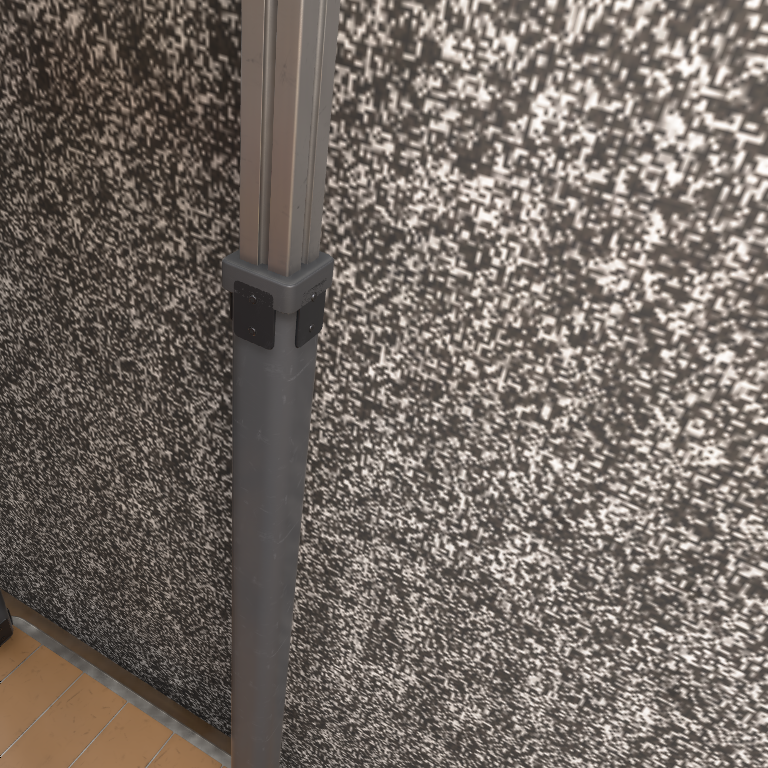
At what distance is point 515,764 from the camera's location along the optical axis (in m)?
0.812

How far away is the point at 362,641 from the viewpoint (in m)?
0.837

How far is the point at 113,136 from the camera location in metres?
0.628

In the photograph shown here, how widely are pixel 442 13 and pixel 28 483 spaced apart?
928 millimetres

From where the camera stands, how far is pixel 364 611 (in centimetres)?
80.5

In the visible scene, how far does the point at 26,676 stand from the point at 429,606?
0.709m

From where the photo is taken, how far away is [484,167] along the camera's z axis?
1.578 ft

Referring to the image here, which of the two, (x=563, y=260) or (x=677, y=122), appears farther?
(x=563, y=260)

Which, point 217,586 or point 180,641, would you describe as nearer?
point 217,586

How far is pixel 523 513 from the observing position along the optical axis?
61.8 centimetres

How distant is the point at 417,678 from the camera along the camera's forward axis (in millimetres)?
821

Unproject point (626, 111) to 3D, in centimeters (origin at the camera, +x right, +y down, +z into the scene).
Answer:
(14.9, -16.8, 42.2)

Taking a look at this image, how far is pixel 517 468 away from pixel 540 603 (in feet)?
0.518

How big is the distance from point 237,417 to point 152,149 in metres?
0.276

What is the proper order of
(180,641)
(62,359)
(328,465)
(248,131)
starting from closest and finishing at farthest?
(248,131) → (328,465) → (62,359) → (180,641)

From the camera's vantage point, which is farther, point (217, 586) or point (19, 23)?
point (217, 586)

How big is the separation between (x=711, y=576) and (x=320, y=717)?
638 millimetres

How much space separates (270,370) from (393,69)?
0.741 ft

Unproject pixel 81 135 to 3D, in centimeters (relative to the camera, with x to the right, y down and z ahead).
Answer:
(-28.5, -23.4, 64.6)

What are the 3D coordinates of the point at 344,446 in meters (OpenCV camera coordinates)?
(-0.039, 0.062, 0.685)

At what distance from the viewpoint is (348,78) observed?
49.6cm

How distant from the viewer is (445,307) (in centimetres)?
55.1

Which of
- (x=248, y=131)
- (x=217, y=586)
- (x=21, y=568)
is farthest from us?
(x=21, y=568)
